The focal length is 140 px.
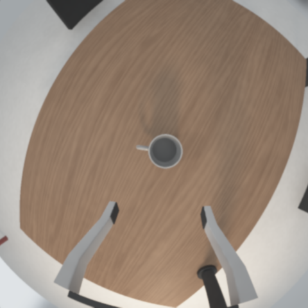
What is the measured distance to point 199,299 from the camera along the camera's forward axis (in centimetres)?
120.7

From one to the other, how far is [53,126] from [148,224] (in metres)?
0.487

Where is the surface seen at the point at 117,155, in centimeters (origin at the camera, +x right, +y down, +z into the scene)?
(-11.2, 0.5, 43.6)

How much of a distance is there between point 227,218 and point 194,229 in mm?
128

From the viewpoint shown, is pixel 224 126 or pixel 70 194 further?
pixel 70 194

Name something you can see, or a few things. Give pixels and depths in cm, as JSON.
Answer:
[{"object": "mug", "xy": [164, 151], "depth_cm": 42.4}]

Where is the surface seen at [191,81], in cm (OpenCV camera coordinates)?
(11.7, -23.3, 41.1)

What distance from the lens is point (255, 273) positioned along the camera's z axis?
1146 millimetres

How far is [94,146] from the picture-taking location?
43.8cm

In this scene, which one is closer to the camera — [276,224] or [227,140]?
[227,140]

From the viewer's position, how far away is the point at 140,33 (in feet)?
1.335

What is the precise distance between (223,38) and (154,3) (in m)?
0.353

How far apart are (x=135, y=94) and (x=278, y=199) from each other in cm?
168.5

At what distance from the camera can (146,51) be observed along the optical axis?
0.411 meters

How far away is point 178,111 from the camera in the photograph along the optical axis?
0.419m

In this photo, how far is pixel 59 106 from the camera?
43.8cm

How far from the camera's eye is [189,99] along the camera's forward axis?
41.5 cm
